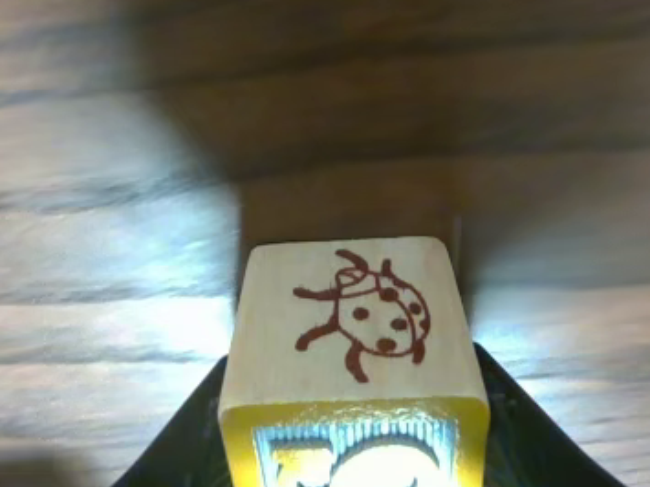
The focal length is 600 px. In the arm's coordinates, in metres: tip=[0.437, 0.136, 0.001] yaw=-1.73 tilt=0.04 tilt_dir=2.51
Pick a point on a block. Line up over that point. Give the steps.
Block: at (354, 414)
Going straight down, the gripper lands at: (337, 400)
Error right in the picture ≈ 0.003 m
Error up in the picture ≈ 0.017 m, after correcting for the viewing angle (in raw pixels, the point is below the landing spot)
Picture right, in the arm's axes = (cos(yaw), sin(yaw)) = (cos(-1.73), sin(-1.73)) = (-0.159, -0.987)
Picture up, in the arm's axes = (-sin(yaw), cos(yaw)) = (0.987, -0.159)
Move = error right × picture right + error up × picture up = 0.003 × (-0.159, -0.987) + 0.017 × (0.987, -0.159) = (0.016, -0.006) m
Target = tip + move = (0.437, 0.136) + (0.016, -0.006) = (0.453, 0.130) m
Distance to move = √(0.016² + (-0.006)²) = 0.017 m
Lined up before the move (within 0.02 m)? 0.017 < 0.02, so yes
